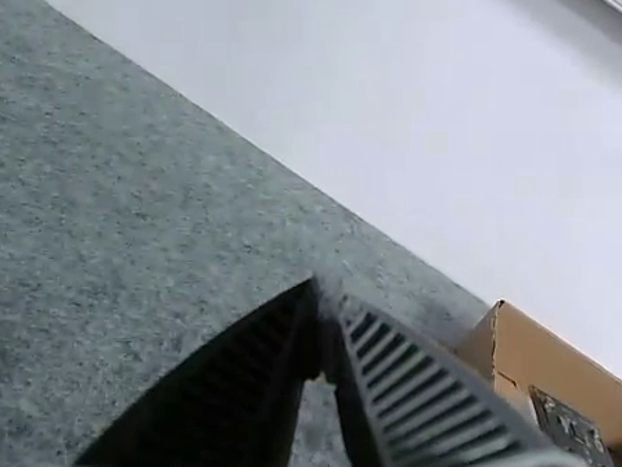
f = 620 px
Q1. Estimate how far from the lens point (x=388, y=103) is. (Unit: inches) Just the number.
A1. 18.4

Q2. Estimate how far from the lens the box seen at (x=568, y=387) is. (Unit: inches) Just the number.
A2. 17.0

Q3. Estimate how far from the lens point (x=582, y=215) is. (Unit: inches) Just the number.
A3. 18.3

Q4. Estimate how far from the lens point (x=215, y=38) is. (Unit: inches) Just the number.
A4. 19.0

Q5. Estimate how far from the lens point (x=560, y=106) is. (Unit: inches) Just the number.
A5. 17.1

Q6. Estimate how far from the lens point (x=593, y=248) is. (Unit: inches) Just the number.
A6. 18.7

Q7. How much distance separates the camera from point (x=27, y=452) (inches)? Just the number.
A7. 9.8

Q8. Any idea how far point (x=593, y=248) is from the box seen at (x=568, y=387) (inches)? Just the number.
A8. 4.4

